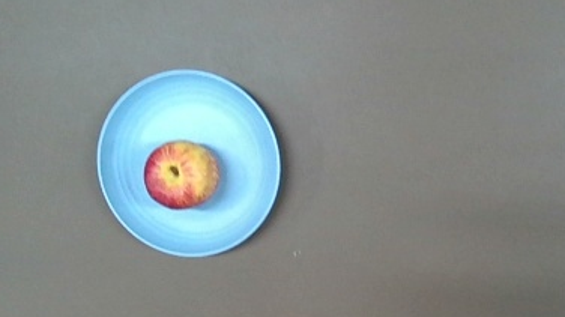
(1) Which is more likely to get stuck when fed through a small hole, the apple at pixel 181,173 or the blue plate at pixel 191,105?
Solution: The blue plate.
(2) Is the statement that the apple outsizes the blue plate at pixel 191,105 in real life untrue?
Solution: Yes.
